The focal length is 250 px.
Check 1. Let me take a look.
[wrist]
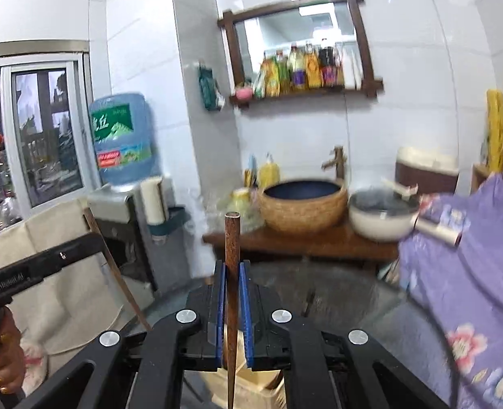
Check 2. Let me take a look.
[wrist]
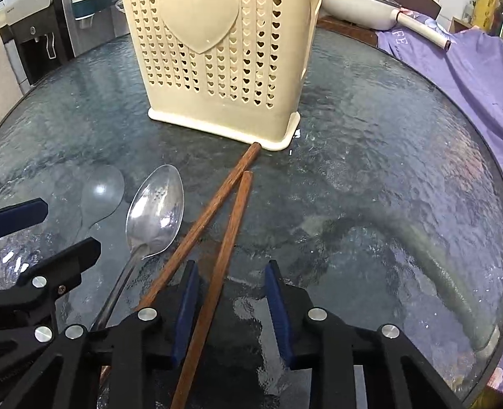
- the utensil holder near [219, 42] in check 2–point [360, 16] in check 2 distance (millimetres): 696
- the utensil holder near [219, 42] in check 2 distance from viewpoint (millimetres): 134
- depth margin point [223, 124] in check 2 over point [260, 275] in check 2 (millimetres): 57
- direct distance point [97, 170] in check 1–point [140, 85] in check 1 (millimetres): 481
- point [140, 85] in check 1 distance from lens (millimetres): 1008
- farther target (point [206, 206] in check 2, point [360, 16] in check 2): point [360, 16] in check 2
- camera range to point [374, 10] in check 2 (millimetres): 495
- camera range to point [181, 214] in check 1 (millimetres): 1050
